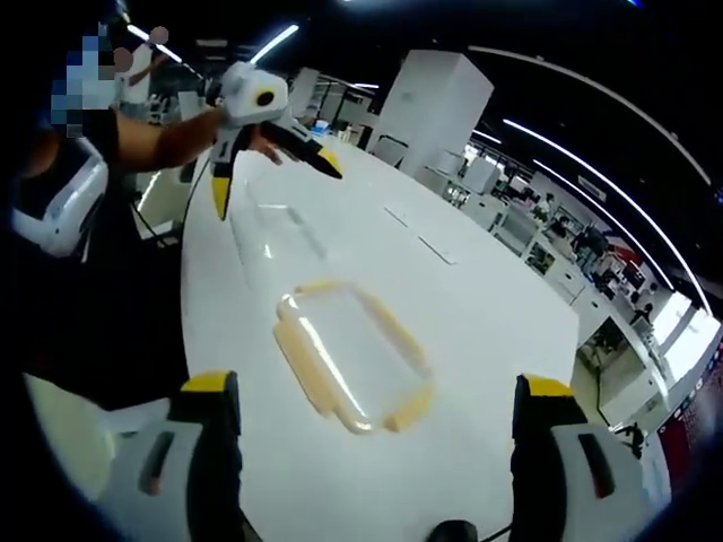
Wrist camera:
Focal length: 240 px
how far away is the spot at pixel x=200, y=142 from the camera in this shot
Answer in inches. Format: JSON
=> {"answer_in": 9.6}
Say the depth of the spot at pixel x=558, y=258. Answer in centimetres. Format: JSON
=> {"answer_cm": 184.3}
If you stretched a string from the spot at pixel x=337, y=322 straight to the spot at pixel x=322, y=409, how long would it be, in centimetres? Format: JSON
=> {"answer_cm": 12.5}
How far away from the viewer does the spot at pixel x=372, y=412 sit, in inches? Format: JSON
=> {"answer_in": 8.9}
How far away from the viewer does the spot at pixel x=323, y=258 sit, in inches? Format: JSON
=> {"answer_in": 16.4}
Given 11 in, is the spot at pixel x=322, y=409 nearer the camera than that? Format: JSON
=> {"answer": true}
